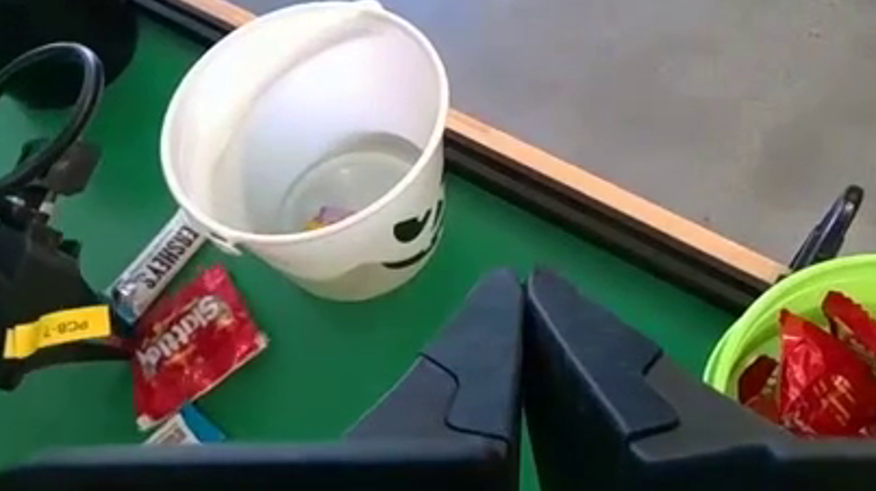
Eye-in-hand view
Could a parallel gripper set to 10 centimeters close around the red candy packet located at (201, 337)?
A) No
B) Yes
B
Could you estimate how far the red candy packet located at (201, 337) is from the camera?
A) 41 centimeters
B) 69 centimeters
A
